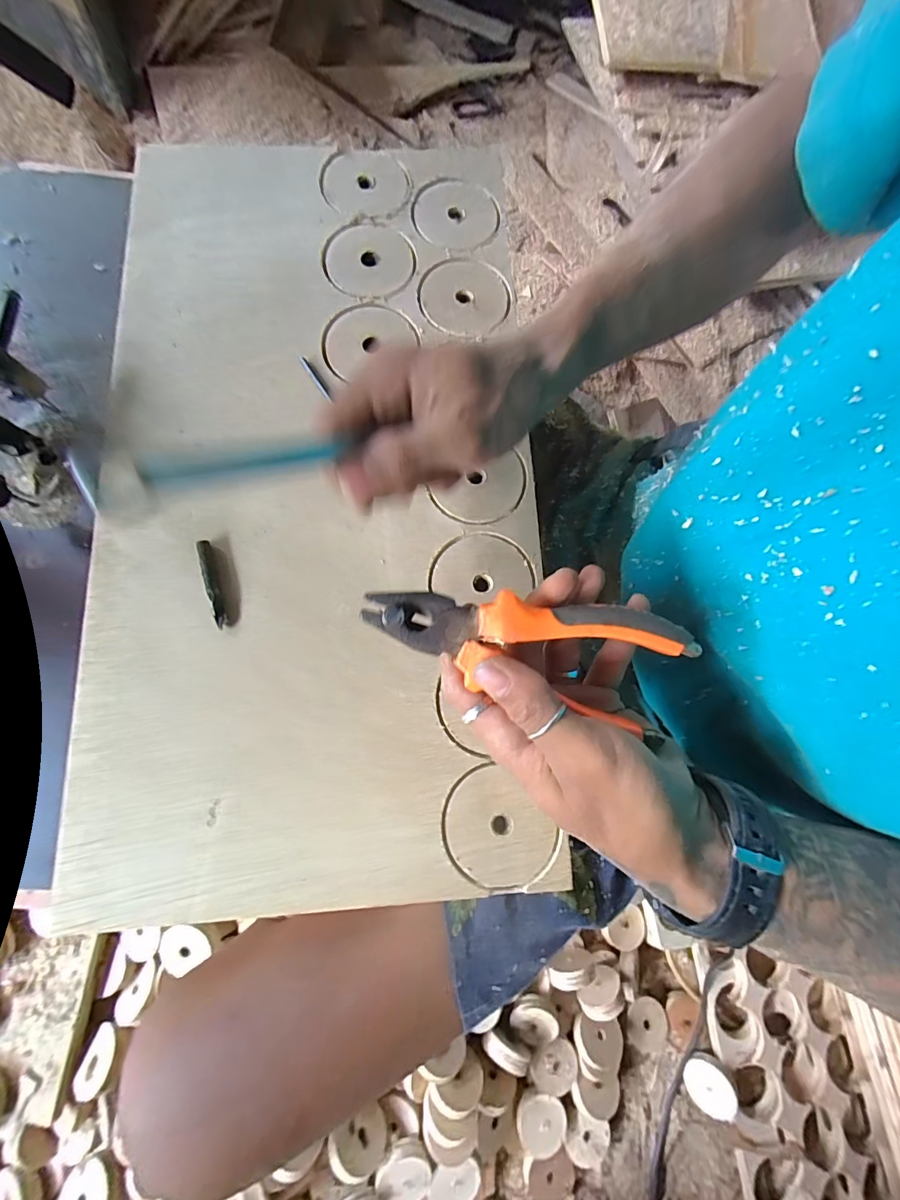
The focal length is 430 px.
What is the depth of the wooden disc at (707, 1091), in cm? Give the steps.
Edge pixels: (690, 1057), (731, 1123)
Physical span across the line of sight ≈ 10.7 cm
Span in the image = √((731 - 690)² + (1123 - 1057)²) = 78 px
Depth = focal length × physical span / span in the image = 430 × 10.7 / 78 = 59.0 cm
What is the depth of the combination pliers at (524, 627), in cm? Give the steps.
Edge pixels: (362, 610), (699, 653)
Physical span across the line of sight ≈ 15.5 cm
Span in the image = √((699 - 362)² + (653 - 610)²) = 340 px
Depth = focal length × physical span / span in the image = 430 × 15.5 / 340 = 19.6 cm
